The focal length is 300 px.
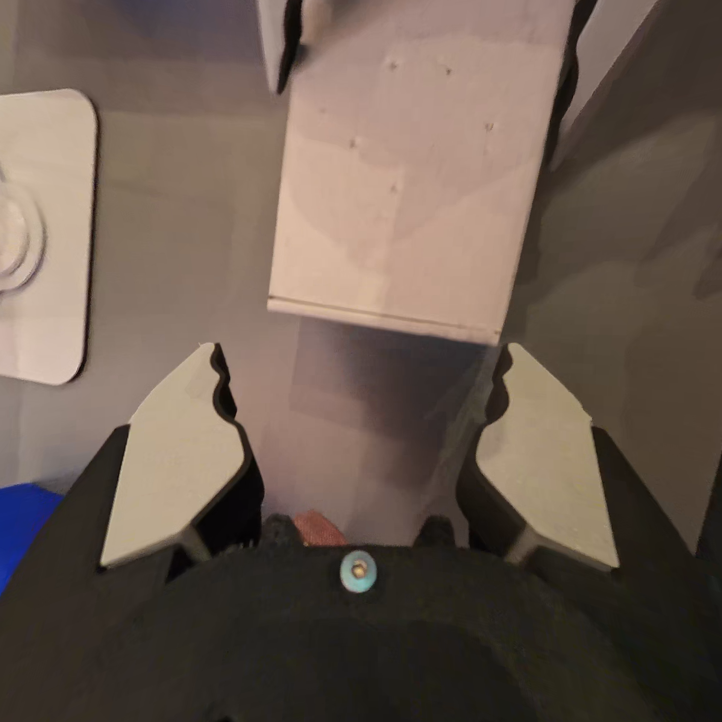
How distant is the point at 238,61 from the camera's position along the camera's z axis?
0.656 ft

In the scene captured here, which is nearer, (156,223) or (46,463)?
(156,223)

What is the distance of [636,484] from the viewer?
0.217ft

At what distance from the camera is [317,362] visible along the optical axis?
7.72 inches

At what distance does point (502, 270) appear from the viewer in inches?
4.44

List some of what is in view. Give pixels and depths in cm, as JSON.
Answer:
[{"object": "white rounded plate", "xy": [38, 234], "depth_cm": 23.6}]

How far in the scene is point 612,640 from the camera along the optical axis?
0.045 m

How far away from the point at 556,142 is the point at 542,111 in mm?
30

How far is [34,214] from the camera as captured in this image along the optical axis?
236 mm

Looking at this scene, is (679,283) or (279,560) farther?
(679,283)

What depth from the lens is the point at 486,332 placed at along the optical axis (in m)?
0.116

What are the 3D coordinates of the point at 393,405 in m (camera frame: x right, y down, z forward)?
(0.020, 0.027, 0.186)

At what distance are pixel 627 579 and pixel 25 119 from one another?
0.431 m

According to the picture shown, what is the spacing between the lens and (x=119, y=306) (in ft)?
0.758

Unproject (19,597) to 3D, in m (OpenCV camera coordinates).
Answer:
(-0.056, 0.039, 0.049)

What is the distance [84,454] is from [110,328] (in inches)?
4.15

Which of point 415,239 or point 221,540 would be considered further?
point 415,239

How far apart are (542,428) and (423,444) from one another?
0.354 feet
